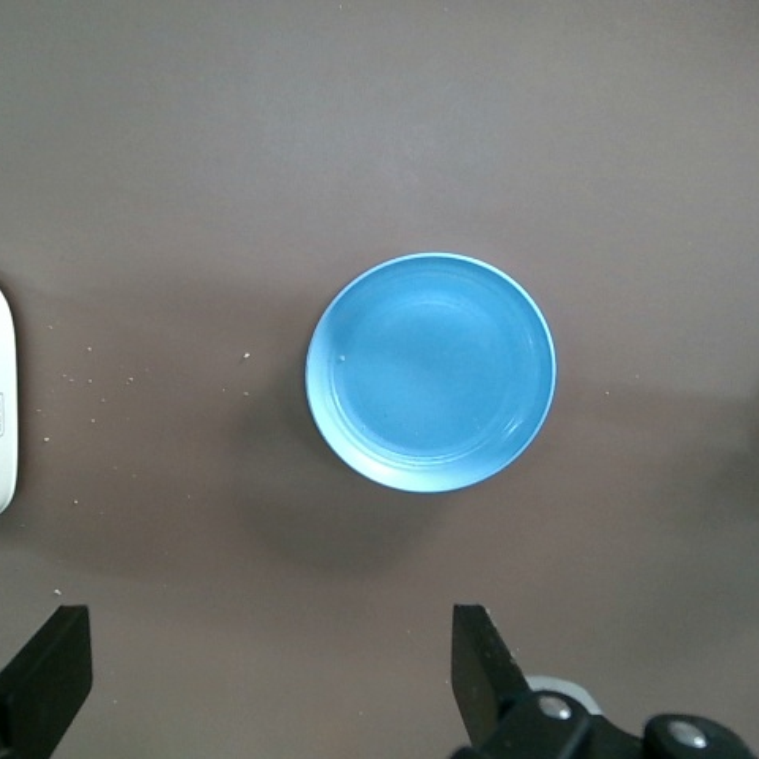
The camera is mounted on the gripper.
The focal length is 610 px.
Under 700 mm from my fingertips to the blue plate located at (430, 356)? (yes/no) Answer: yes
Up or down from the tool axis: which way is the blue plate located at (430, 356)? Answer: up
